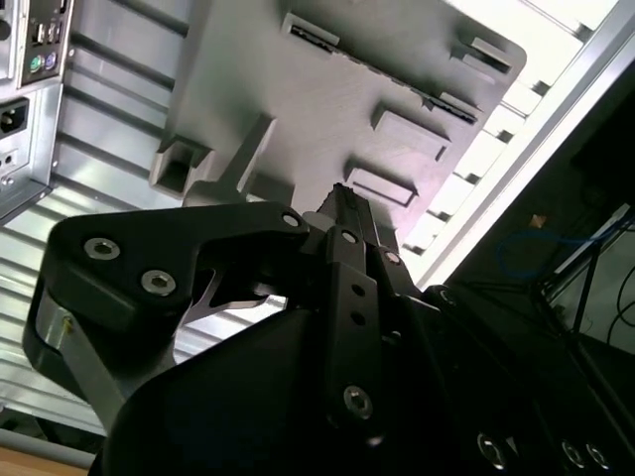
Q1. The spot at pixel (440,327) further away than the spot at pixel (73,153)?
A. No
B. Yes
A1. A

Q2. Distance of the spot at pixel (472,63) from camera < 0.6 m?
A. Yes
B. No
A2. A

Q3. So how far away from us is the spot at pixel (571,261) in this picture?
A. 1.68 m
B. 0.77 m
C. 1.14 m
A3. C

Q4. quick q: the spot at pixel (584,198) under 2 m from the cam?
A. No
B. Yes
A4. B

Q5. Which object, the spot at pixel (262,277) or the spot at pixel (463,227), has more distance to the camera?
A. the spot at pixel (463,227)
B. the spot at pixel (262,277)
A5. A

